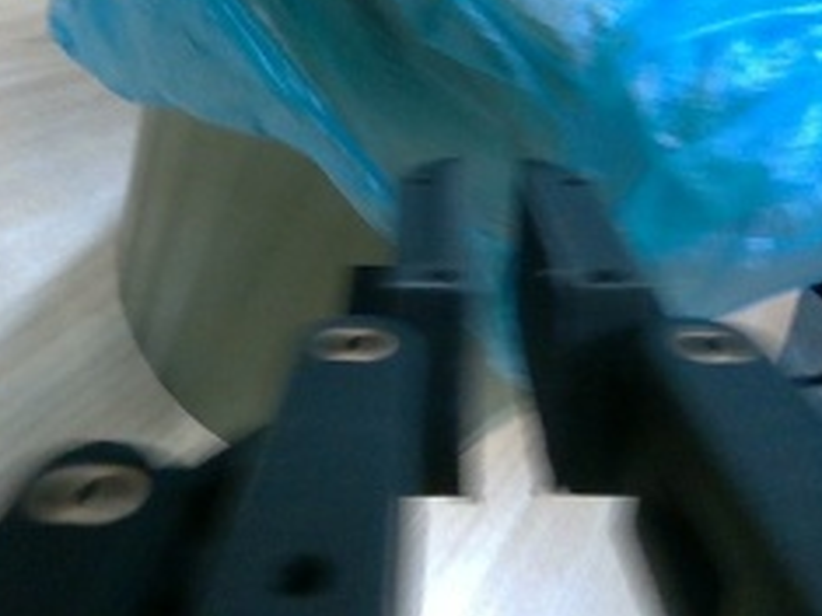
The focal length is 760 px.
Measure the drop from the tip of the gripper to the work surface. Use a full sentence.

The tool tip's height over the work surface is 16.1 centimeters.

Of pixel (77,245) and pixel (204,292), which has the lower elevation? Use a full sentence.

The one that's lower is pixel (77,245).

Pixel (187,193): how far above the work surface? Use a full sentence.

Measured up from the work surface, pixel (187,193) is at 7.8 centimeters.

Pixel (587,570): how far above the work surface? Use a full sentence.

Relative to the work surface, the height of pixel (587,570) is 0.0 centimeters.

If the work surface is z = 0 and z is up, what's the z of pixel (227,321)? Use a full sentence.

Relative to the work surface, the height of pixel (227,321) is 5.3 centimeters.

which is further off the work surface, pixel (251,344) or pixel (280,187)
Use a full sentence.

Of pixel (251,344) and pixel (280,187), pixel (280,187) is higher.

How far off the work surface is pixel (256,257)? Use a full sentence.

Relative to the work surface, the height of pixel (256,257) is 8.2 centimeters.

